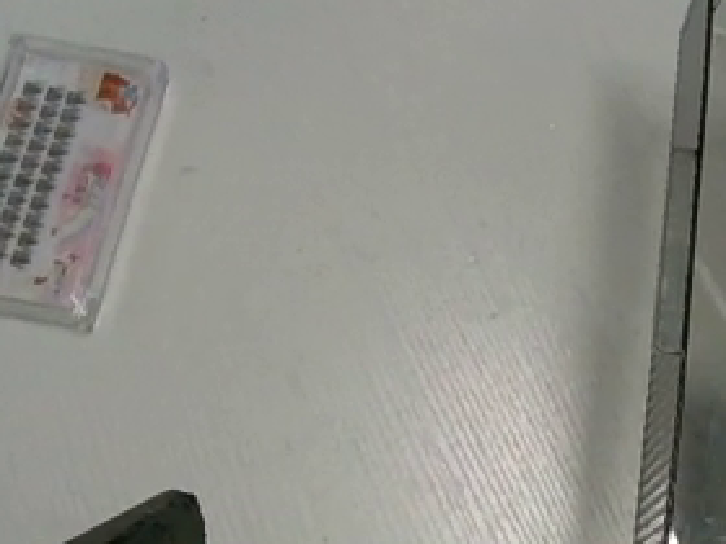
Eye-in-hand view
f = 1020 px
How far into the scene is the bottom drawer at (678, 288), counting from the camera? I need it in cm.
31.2 centimetres
Is it the spot at (172, 540) or the spot at (519, 529) that's closer to the camera?
the spot at (172, 540)
Depth to the spot at (37, 244), please. I need it in cm.
42.7 centimetres
How far is the spot at (403, 198) from me, looking through this camera? I need it in cm.
43.0 centimetres
